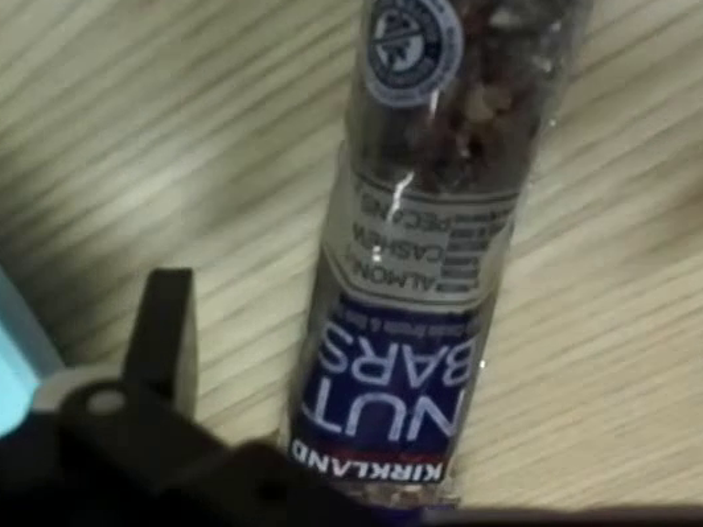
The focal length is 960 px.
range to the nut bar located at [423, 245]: 6.3 inches.
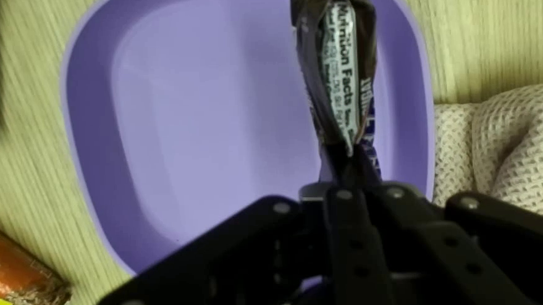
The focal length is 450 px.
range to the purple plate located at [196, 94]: 9.9 inches.
